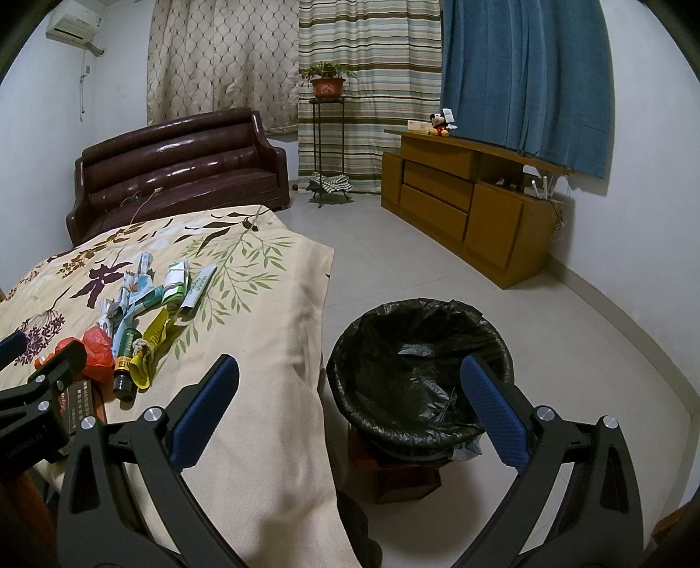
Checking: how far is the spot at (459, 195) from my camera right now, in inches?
55.5
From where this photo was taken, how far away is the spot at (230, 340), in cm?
21.7
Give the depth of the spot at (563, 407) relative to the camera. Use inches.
26.9
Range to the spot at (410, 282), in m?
1.358
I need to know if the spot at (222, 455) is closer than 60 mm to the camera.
no
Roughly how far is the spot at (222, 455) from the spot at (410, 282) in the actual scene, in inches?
50.8
